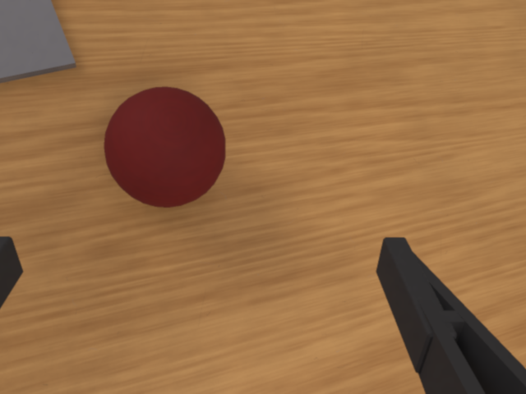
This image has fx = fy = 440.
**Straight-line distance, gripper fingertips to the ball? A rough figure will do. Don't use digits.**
Eleven centimetres.

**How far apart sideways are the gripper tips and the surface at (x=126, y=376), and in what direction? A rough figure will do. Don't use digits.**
Five centimetres to the left.

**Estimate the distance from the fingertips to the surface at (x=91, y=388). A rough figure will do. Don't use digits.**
Sixteen centimetres.

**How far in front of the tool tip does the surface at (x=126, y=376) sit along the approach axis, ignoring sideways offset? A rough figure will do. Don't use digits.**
Six centimetres.

